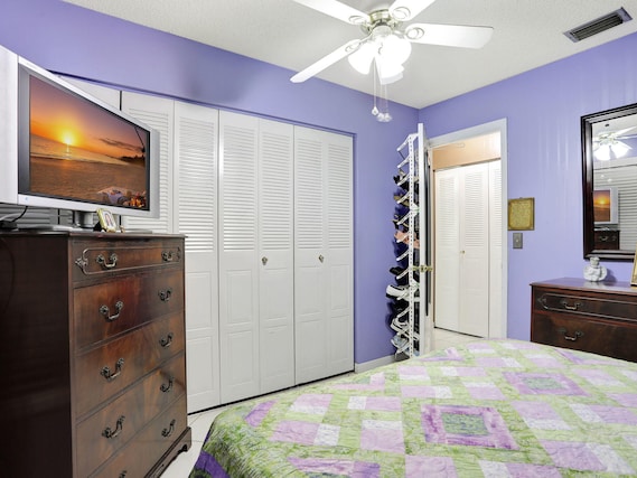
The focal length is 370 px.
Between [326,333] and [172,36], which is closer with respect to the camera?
[172,36]

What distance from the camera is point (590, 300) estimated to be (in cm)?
228

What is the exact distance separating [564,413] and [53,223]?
2.22m

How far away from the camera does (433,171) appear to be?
5.02 meters

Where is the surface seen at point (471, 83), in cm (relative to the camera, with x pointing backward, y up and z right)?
(-323, 136, 134)

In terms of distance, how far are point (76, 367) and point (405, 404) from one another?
1.11m

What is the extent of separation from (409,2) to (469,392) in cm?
152

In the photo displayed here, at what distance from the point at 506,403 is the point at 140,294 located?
4.95 ft

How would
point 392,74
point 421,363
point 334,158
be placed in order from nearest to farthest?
point 421,363
point 392,74
point 334,158

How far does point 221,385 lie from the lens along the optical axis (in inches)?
105

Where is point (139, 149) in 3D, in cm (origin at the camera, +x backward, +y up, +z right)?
(-207, 50, -99)

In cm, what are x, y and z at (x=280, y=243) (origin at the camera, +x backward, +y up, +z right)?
(-298, -4, -30)

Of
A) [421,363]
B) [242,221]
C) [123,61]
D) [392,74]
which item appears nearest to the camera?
[421,363]

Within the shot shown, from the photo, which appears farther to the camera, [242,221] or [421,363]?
[242,221]

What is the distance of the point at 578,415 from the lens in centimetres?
103

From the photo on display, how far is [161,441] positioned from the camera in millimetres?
1841

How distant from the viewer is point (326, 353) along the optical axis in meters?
3.24

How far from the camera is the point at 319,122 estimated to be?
10.4 feet

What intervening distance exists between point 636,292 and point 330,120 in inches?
96.2

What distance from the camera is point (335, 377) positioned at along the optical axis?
331 centimetres

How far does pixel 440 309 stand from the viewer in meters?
4.92

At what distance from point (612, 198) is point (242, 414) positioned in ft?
9.23

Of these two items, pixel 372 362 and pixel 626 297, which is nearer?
pixel 626 297
